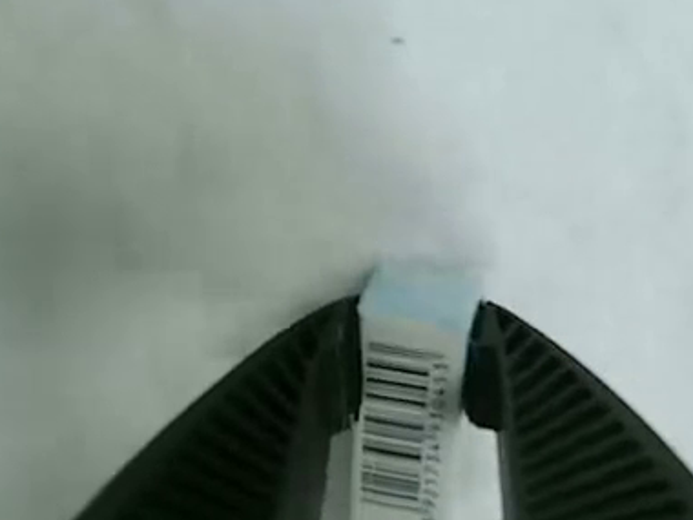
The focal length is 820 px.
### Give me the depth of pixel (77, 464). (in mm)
The camera is 179 mm from pixel (77, 464).

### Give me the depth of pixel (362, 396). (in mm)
The camera is 136 mm from pixel (362, 396).

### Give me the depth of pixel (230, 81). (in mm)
The camera is 142 mm from pixel (230, 81).

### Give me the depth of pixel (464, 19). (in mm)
The camera is 130 mm from pixel (464, 19).

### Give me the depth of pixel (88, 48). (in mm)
The camera is 144 mm from pixel (88, 48).

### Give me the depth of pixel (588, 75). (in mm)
The camera is 130 mm from pixel (588, 75).

